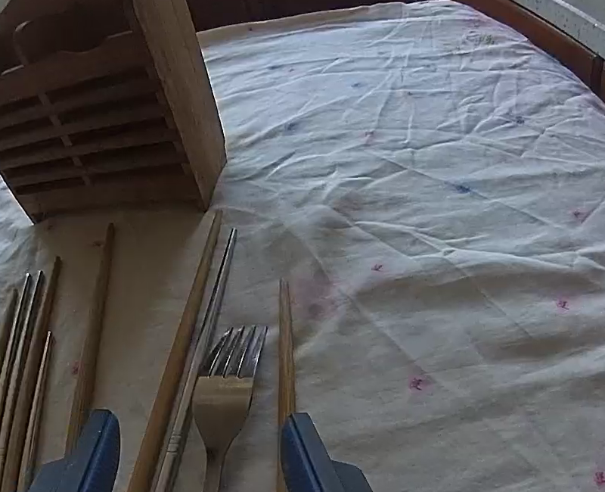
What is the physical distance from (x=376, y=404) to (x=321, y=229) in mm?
103

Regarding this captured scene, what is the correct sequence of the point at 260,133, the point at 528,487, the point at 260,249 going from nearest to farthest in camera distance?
the point at 528,487
the point at 260,249
the point at 260,133

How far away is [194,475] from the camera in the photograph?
15.7 centimetres

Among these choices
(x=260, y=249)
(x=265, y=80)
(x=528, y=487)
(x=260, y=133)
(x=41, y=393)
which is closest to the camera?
(x=528, y=487)

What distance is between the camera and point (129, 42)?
0.203 meters

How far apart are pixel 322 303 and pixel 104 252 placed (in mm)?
133

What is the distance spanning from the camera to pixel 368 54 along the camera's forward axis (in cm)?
42.0

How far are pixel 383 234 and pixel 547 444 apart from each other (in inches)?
5.15

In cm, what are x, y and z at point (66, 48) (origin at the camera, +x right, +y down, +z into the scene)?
(-12.8, -12.0, 22.9)

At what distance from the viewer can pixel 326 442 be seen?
0.163 meters

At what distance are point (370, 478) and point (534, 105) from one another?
300 millimetres

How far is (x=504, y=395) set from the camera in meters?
0.167

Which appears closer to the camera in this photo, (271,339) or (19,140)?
(271,339)

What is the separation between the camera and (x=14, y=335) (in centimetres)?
21.8

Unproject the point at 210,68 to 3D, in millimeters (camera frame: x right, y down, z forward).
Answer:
(-86, -183, 448)

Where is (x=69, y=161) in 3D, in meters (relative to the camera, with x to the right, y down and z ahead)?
(-0.141, -0.056, 0.259)

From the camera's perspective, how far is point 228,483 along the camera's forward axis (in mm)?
154

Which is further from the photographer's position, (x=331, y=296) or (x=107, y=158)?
(x=107, y=158)

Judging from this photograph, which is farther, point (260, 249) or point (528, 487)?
point (260, 249)

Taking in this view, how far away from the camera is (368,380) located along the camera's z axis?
0.181 m

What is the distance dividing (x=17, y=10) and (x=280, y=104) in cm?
21.1

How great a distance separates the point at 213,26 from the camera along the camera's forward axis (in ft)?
3.871

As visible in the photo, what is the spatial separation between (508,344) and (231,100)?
0.299 metres
